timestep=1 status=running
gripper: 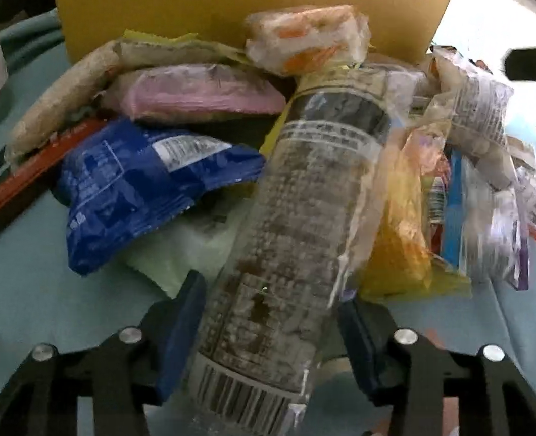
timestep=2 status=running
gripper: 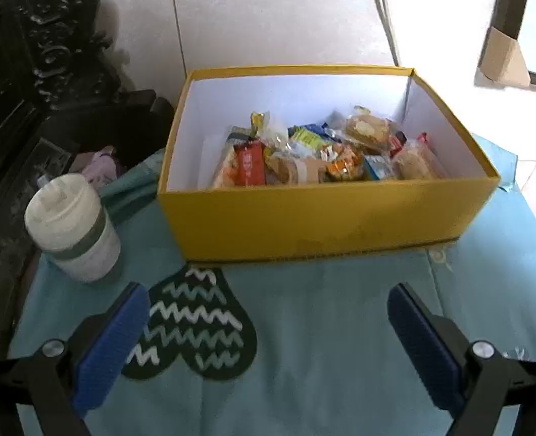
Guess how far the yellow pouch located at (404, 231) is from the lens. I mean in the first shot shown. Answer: 11.0 cm.
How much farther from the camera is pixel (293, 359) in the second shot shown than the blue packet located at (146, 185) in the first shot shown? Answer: 16.0 cm.
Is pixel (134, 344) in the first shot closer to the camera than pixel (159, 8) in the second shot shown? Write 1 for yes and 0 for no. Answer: 1
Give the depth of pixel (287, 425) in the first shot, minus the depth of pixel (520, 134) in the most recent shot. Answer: -41.0 cm.
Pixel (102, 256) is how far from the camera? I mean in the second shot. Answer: 28.1 cm.
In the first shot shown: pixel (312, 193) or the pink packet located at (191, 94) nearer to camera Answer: Pixel (312, 193).
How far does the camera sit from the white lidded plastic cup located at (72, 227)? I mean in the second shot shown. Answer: 23.7 cm.
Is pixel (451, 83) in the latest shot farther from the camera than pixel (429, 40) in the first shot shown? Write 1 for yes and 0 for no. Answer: 1
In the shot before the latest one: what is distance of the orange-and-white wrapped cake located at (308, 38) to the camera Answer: 12.2 cm.
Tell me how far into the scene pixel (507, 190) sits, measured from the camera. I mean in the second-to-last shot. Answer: 13.7 cm.
